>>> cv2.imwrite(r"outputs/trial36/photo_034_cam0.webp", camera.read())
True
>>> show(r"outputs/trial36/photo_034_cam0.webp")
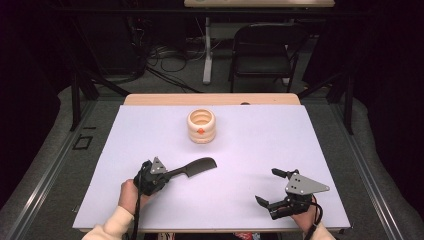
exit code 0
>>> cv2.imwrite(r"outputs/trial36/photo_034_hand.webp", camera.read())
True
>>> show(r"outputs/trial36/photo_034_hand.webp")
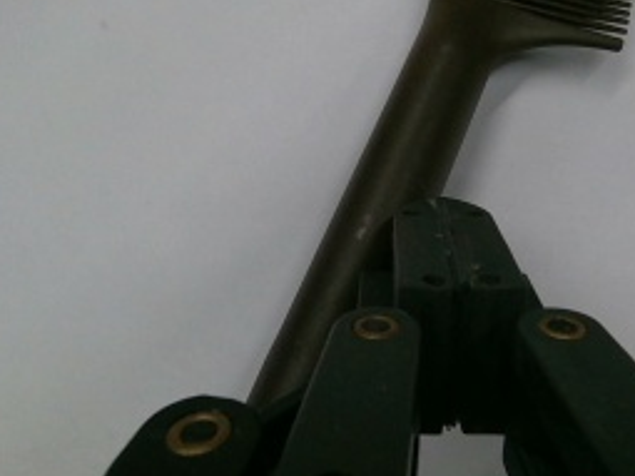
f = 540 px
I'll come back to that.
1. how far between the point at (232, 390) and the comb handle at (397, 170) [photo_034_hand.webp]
57 millimeters
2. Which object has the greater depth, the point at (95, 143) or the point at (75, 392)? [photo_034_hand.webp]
the point at (95, 143)
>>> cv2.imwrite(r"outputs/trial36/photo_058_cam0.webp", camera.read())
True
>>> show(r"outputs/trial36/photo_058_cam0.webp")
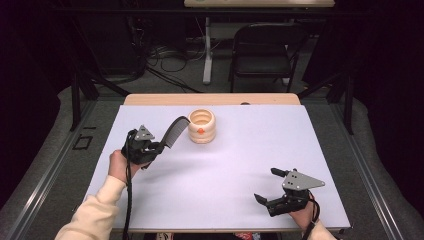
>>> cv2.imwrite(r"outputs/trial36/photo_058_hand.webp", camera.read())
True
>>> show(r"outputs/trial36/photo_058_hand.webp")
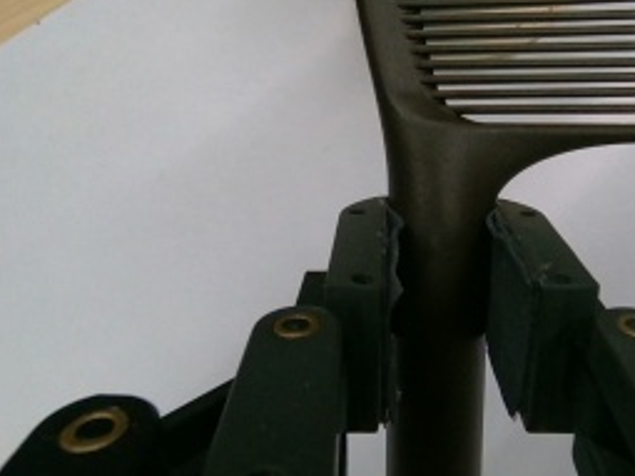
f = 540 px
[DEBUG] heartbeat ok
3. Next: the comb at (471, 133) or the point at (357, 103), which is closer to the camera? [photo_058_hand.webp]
the comb at (471, 133)
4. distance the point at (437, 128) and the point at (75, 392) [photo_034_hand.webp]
95 millimeters
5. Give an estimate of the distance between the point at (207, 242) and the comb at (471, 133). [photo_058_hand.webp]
149 millimeters
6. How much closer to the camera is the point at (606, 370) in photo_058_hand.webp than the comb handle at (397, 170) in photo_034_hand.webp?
39 millimeters
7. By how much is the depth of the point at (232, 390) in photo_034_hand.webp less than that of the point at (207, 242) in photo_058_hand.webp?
106 millimeters
